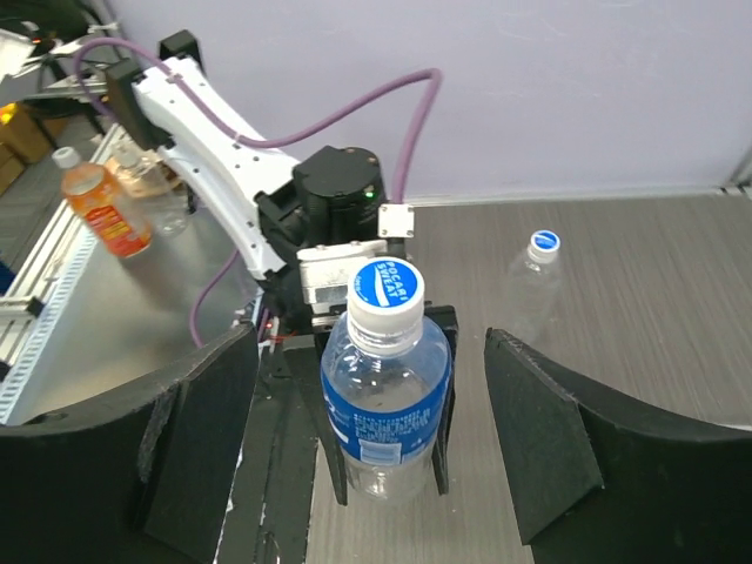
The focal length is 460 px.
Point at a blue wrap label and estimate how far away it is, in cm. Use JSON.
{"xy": [377, 437], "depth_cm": 21.7}
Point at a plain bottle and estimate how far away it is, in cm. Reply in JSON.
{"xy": [388, 357], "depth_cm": 19.0}
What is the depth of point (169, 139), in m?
0.499
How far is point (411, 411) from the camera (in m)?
0.204
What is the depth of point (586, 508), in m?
0.078
